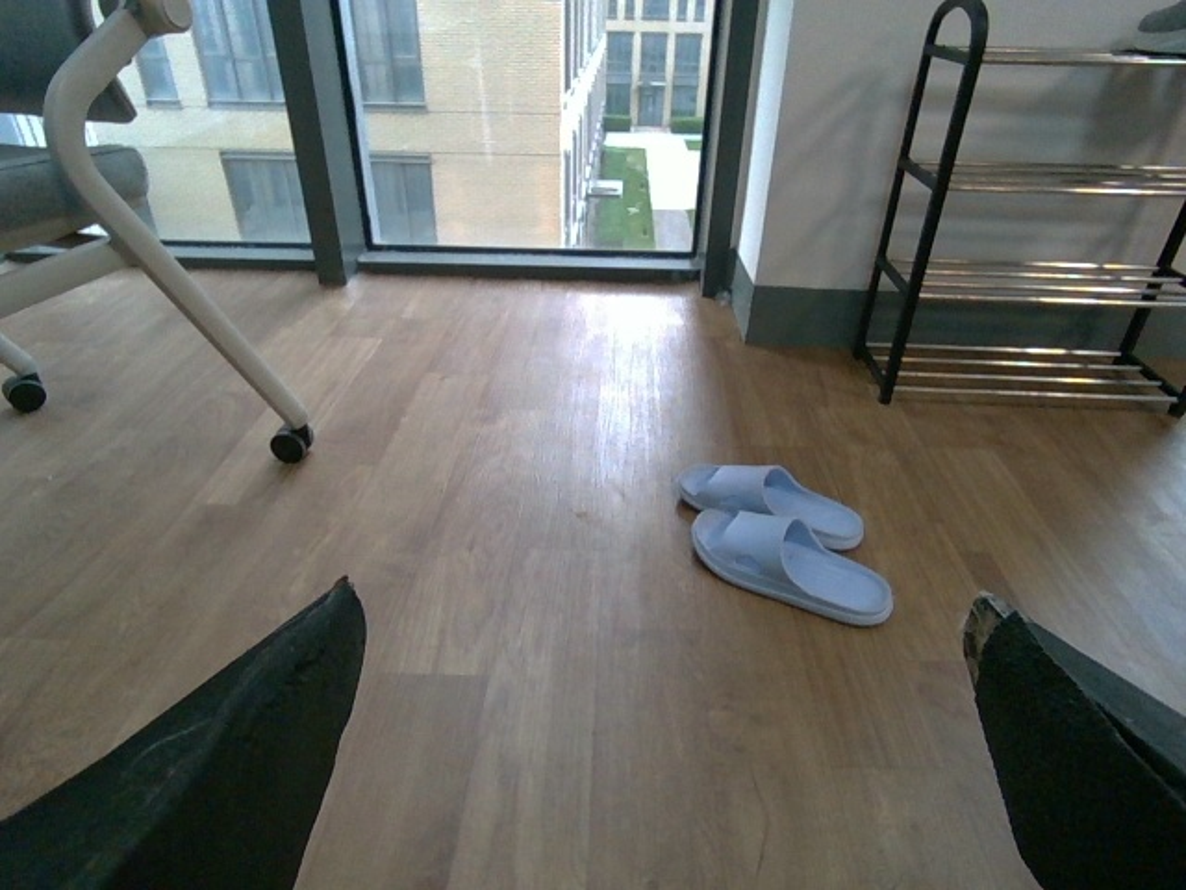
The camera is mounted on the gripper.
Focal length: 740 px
If the robot grabbed at the view's centre and missed the grey knit sneaker at (1155, 36), which way should the next attempt move, left or right?
Answer: right
If something were placed exactly halfway between the grey knit sneaker at (1155, 36) and the pale blue slide at (768, 555), would it appear to the right of the grey knit sneaker at (1155, 36)?
Answer: no
